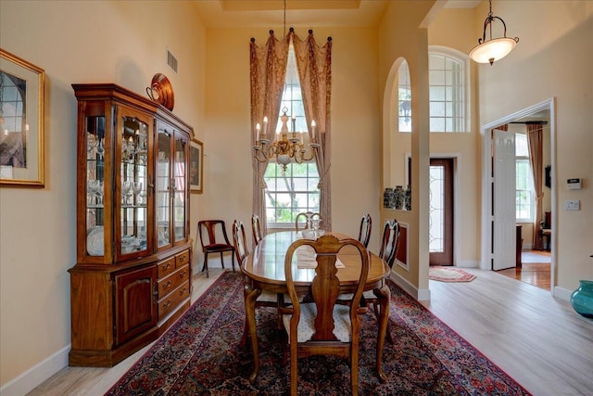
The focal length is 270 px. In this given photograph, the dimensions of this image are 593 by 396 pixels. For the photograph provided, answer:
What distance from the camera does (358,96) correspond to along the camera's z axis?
4.74 meters

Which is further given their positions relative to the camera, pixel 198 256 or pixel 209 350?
pixel 198 256

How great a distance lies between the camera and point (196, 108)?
14.5 feet

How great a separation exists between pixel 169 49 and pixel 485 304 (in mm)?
5067

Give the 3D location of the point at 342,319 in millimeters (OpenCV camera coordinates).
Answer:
(298, 789, 1729)

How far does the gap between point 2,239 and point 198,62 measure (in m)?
3.90

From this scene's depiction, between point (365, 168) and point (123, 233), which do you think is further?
point (365, 168)

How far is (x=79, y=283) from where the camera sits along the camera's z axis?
1.94 m

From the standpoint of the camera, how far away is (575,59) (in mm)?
3125

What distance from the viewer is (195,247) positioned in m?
4.41

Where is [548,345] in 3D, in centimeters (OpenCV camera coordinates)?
(210, 123, 222)

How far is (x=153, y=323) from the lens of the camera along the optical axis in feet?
7.52

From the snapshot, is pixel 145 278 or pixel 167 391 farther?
pixel 145 278

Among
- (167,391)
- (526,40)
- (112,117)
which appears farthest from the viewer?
(526,40)

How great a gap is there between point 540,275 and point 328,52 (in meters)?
5.12

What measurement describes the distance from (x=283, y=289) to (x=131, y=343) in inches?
55.9

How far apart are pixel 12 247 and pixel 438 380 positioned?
2831 mm

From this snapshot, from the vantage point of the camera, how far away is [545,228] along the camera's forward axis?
658 cm

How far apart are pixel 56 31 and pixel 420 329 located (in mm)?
3754

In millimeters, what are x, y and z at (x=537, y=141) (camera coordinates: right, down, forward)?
(5993, -1403, 6602)

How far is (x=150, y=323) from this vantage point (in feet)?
7.43

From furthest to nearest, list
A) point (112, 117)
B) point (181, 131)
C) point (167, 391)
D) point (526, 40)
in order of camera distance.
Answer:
point (526, 40) → point (181, 131) → point (112, 117) → point (167, 391)

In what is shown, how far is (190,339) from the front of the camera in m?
2.29
